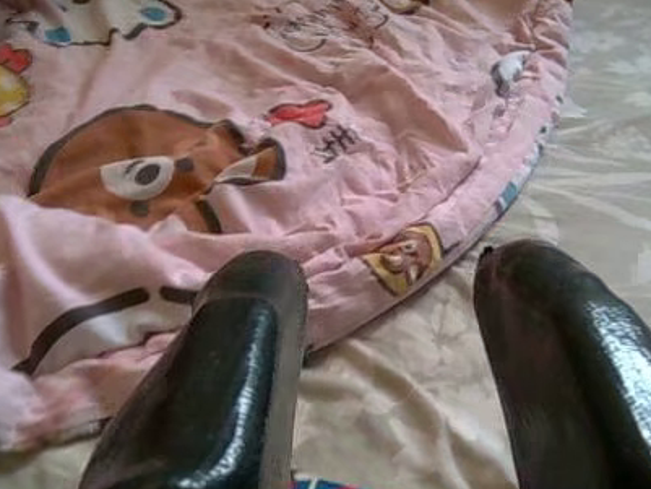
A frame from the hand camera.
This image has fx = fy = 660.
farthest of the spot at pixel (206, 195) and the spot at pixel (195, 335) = The spot at pixel (206, 195)
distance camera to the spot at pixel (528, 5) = 32.1 in
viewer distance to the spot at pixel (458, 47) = 30.0 in
